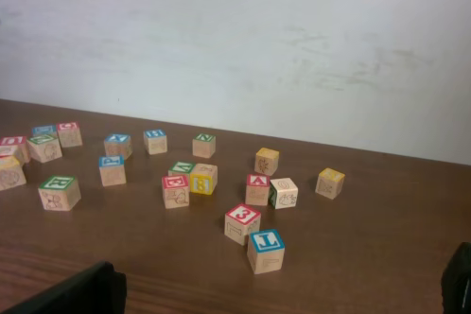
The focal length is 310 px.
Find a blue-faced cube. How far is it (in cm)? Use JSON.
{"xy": [266, 245], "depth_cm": 31.0}
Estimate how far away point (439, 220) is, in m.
0.438
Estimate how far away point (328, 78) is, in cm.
56.3
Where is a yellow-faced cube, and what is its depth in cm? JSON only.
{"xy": [331, 179], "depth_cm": 44.5}
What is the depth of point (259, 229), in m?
0.376
